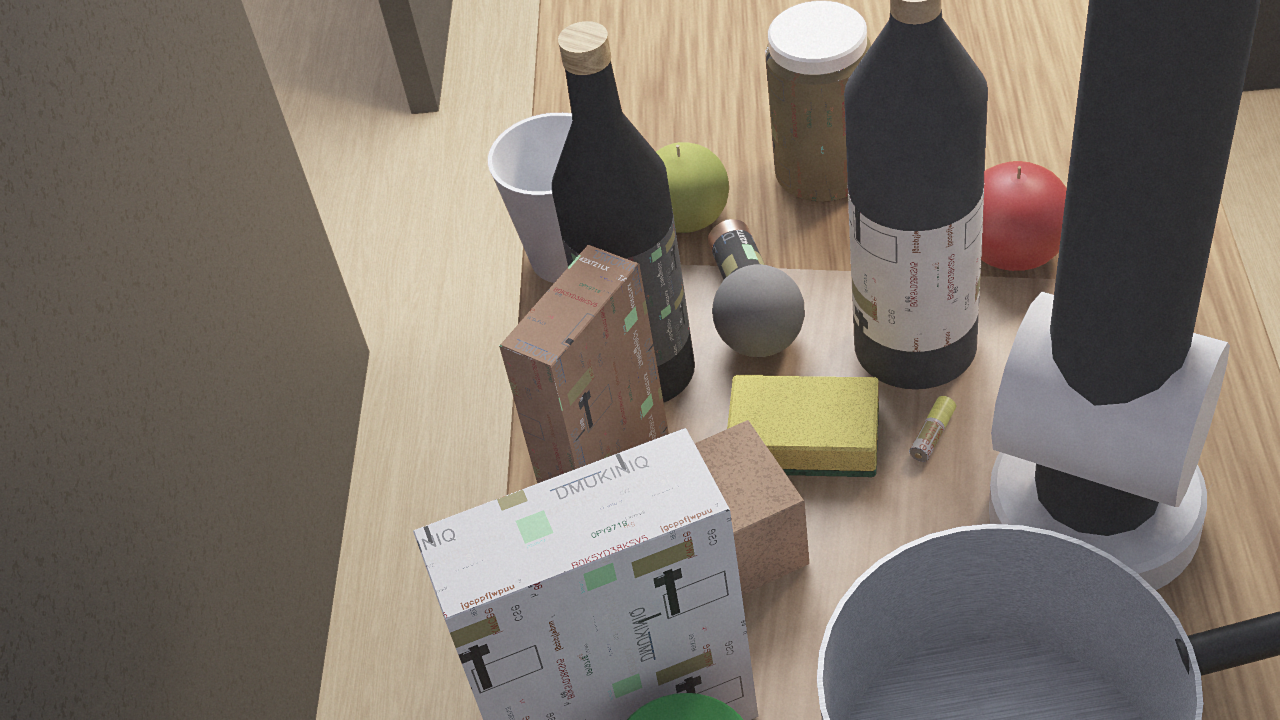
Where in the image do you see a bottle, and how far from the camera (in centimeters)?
(916,199), 103.0 centimeters

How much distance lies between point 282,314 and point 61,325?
543 millimetres

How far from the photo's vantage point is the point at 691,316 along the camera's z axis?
123.8 centimetres

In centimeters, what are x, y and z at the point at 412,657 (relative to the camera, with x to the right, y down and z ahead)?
(-24.9, 32.6, 180.7)

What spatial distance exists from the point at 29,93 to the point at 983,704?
797mm

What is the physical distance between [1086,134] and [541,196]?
1.523ft

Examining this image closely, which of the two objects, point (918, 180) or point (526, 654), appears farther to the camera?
point (918, 180)

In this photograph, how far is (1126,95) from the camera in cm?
79.7

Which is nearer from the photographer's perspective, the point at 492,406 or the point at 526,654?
the point at 526,654

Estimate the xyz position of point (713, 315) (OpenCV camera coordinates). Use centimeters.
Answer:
(5.3, -3.2, 118.3)

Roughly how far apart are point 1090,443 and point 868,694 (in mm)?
204

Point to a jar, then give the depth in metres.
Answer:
[812, 95], 1.217 metres

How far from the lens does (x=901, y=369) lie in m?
1.152

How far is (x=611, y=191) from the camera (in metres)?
1.039

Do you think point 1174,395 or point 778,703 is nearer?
point 1174,395

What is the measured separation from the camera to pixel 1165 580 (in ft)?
3.363

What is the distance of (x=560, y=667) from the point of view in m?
0.893

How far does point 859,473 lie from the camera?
1115 mm

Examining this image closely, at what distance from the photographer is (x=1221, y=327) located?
3.833 ft
